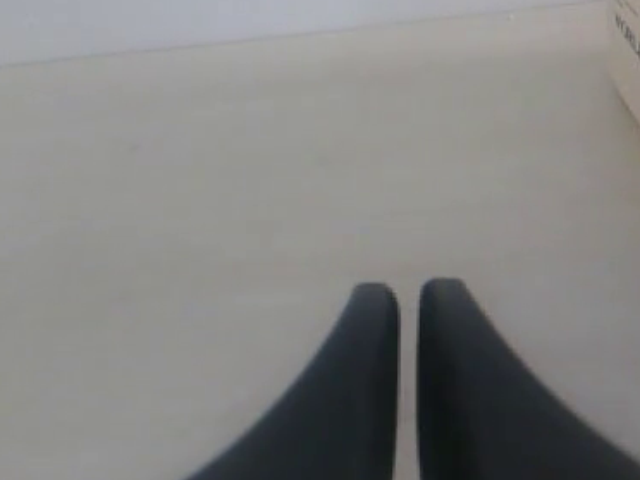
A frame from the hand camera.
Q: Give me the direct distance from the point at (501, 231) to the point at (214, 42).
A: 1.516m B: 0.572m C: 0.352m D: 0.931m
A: C
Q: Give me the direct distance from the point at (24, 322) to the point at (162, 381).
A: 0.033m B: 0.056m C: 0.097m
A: C
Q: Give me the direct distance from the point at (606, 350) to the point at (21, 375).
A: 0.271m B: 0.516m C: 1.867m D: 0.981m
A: A
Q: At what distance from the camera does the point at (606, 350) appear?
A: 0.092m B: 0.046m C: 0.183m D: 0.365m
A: D
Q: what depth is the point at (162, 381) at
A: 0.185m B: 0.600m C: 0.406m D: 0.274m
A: C
